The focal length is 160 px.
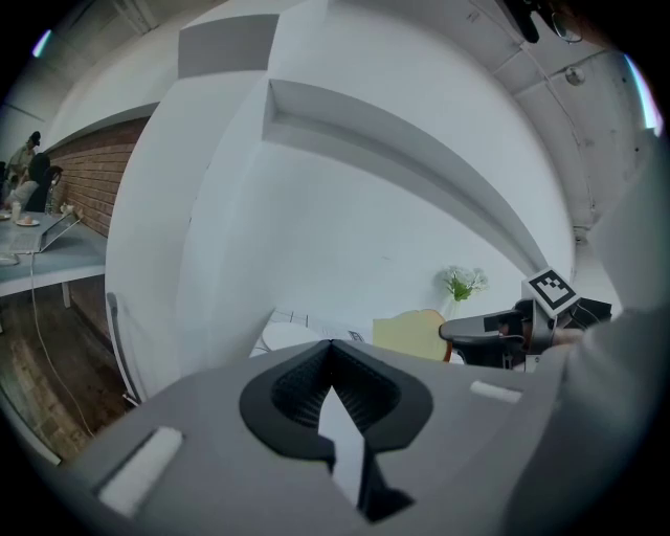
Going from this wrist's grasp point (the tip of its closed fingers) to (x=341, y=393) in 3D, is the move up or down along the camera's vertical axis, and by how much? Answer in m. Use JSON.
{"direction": "down", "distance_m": 0.035}

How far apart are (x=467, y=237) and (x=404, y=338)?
0.757 meters

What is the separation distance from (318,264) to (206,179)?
415mm

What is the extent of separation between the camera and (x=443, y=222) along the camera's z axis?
2.011 ft

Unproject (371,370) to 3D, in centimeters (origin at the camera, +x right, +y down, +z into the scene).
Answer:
(1.8, 5.2, 6.9)

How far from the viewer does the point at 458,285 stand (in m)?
0.560

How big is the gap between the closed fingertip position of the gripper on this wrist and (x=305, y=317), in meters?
0.442

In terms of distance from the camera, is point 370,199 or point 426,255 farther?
point 426,255

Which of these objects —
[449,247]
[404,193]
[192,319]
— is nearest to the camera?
[192,319]

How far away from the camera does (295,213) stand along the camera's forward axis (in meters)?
0.517

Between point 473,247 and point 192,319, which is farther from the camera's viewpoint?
point 473,247

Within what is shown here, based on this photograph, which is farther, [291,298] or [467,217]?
[467,217]

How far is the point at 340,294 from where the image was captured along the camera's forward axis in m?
0.568

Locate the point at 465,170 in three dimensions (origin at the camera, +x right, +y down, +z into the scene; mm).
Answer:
(536, -394, 475)

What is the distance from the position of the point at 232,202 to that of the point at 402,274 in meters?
0.676

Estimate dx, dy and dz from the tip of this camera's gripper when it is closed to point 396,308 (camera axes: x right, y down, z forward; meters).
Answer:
(0.247, 0.121, 0.502)

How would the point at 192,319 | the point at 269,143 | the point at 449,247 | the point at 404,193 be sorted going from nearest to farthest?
1. the point at 192,319
2. the point at 269,143
3. the point at 404,193
4. the point at 449,247

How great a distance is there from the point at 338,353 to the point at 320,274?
0.459 meters

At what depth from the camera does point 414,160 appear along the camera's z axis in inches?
22.15

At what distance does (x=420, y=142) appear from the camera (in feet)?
1.483

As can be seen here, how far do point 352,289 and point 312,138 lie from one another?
591 millimetres

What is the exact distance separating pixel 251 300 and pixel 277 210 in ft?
1.083

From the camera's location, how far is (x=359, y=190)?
54.2cm

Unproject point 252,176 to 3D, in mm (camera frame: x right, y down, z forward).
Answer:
(-288, -318, 479)

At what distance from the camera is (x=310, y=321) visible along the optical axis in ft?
1.655

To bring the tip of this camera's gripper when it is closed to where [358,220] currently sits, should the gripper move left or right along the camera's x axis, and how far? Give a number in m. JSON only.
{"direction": "right", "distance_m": 0.080}

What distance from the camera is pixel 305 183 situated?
0.512 meters
